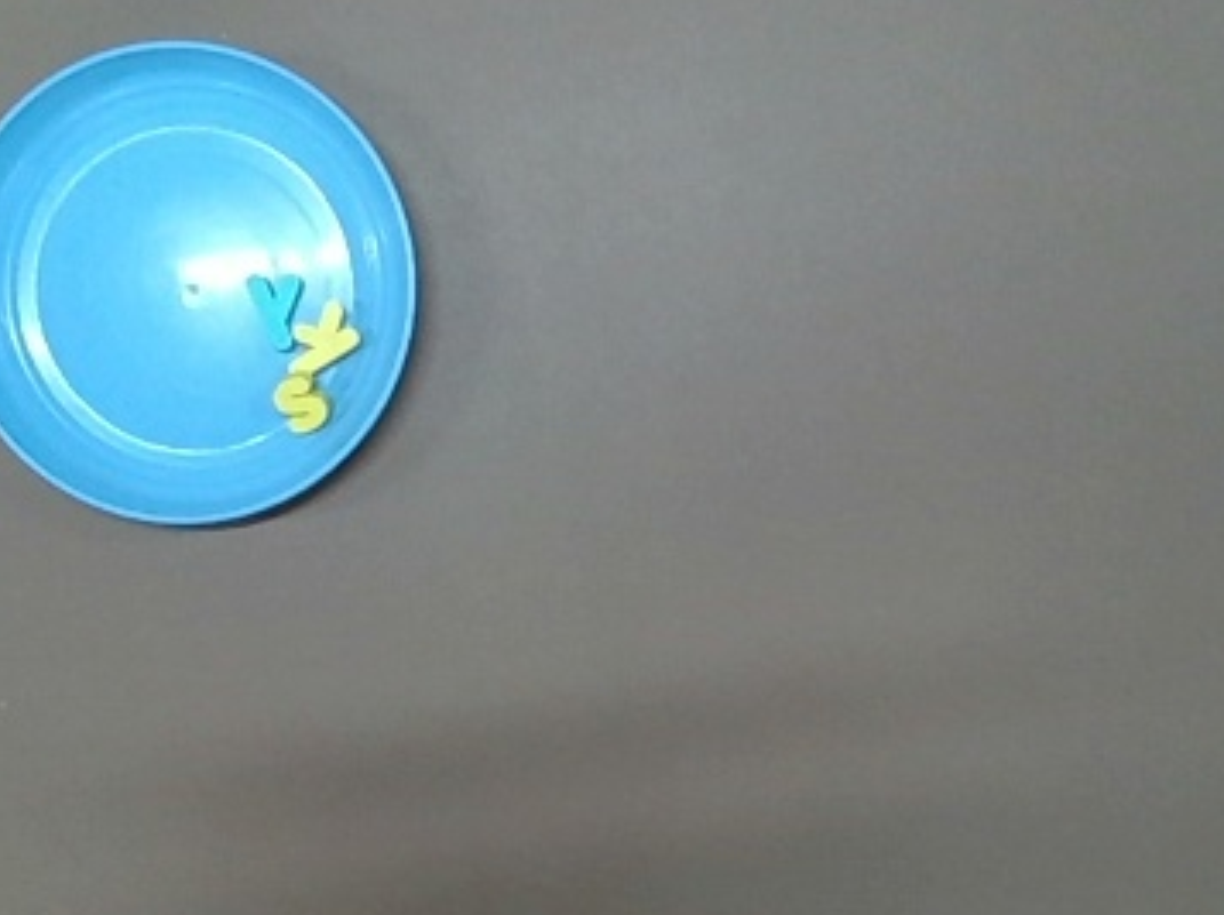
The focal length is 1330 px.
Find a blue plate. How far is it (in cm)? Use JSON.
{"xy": [169, 214], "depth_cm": 56.5}
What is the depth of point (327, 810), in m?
0.60
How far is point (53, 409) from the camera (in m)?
0.57
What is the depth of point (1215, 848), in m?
0.58
